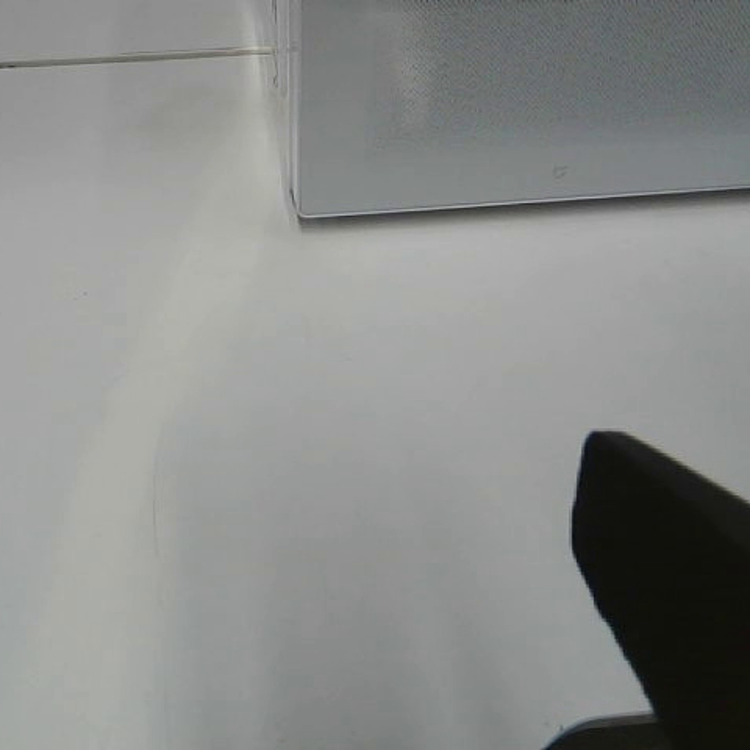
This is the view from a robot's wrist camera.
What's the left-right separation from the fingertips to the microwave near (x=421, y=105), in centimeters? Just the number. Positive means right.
9.4
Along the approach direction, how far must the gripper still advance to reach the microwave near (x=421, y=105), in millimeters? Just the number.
380
